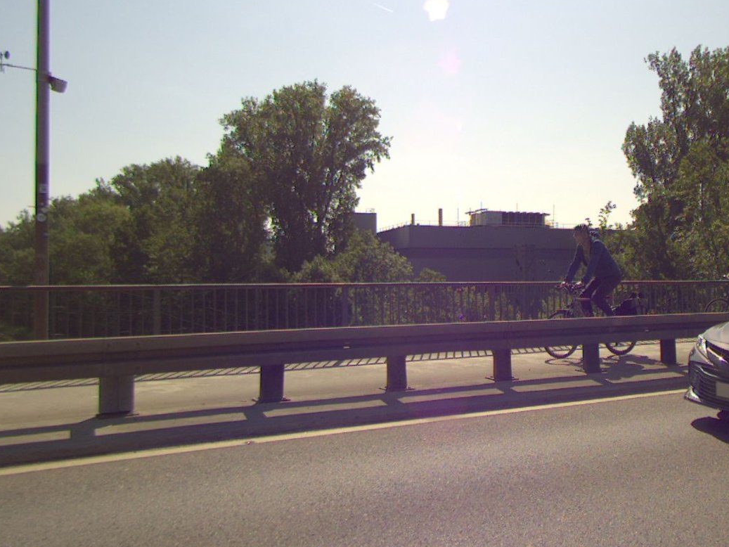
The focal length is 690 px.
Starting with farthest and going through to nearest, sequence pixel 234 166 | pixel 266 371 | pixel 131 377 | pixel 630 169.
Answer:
1. pixel 234 166
2. pixel 630 169
3. pixel 266 371
4. pixel 131 377

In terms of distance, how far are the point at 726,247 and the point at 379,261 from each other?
27.6 meters

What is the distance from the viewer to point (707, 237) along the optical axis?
47.5 m

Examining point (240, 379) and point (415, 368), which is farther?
point (415, 368)

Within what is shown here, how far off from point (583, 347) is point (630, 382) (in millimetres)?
782

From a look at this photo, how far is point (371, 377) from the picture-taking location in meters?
8.06

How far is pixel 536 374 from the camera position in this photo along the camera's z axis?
8.14m

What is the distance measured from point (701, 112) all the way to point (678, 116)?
15.4 ft

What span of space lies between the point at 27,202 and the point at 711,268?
46.7 metres

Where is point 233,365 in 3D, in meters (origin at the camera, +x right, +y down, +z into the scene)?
(-1.13, 0.79, 6.39)

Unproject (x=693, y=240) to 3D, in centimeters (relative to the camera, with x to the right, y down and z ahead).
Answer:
(2352, -227, 4675)

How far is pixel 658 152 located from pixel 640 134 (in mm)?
2778

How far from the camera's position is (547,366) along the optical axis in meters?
8.68

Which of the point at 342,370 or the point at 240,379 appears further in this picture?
the point at 342,370

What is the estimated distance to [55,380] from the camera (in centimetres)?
587

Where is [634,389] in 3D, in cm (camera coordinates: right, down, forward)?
(306, 127, 753)

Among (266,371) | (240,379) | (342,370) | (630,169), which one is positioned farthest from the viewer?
(630,169)

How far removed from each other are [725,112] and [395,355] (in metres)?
73.2

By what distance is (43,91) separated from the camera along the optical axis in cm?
888

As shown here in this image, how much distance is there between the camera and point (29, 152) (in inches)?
344

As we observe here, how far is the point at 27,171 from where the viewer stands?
28.7 ft

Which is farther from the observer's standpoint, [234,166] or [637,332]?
[234,166]

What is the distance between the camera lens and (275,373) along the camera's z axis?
6.76 m
